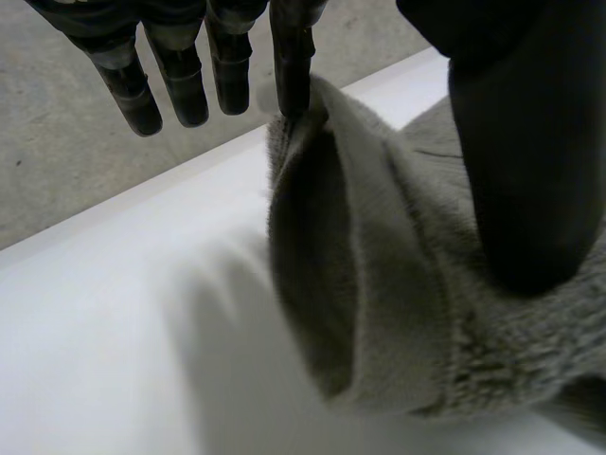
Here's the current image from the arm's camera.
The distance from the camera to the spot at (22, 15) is 0.50 meters.
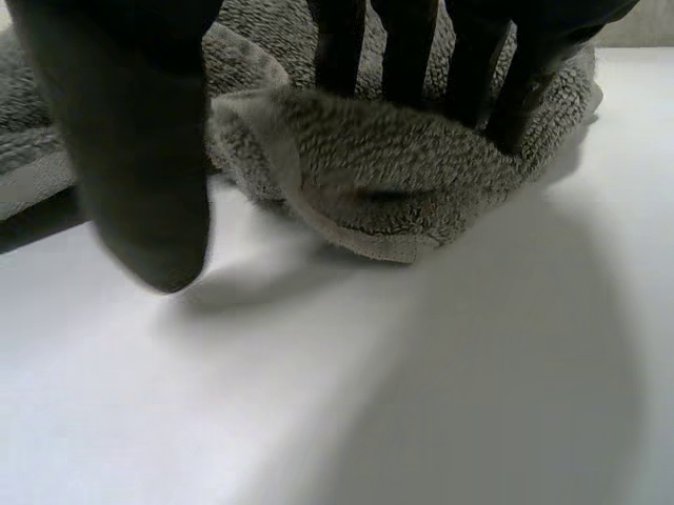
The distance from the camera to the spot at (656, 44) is 0.49 meters.
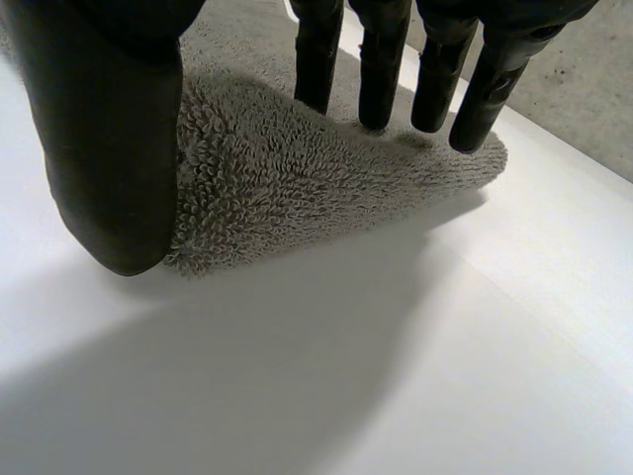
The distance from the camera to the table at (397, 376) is 0.24 meters.
